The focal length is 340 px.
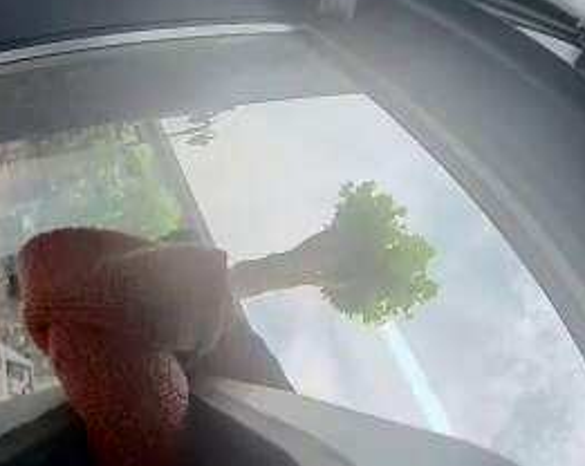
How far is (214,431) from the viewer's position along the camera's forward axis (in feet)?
0.26

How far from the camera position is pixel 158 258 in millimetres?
86

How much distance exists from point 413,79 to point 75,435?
0.37 m

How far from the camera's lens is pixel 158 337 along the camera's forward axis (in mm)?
79

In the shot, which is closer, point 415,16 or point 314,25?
point 415,16

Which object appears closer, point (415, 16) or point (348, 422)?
point (348, 422)

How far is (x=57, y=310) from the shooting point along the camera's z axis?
0.240 ft

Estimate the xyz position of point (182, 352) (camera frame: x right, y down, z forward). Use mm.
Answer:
(-27, 32, 84)

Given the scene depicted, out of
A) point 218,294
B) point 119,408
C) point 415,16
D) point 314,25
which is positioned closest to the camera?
point 119,408

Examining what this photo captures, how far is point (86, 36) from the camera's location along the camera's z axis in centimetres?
26.5

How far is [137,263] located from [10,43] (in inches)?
12.87

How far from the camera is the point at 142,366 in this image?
7.6cm

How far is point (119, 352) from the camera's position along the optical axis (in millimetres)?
74

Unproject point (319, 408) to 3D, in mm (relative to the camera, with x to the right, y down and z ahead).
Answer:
(9, 43, 84)

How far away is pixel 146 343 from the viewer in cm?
7.8

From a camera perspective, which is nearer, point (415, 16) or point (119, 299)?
point (119, 299)

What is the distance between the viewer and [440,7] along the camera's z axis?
0.33 metres

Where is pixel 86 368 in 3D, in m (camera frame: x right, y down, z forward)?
(-0.048, 0.035, 0.070)

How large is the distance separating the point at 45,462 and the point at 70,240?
0.191 ft

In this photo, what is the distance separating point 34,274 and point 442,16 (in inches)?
15.50

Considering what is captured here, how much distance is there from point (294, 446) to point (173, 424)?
0.103 feet

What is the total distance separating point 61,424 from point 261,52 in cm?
41.1

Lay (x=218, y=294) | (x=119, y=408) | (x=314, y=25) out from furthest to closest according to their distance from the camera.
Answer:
(x=314, y=25) > (x=218, y=294) > (x=119, y=408)
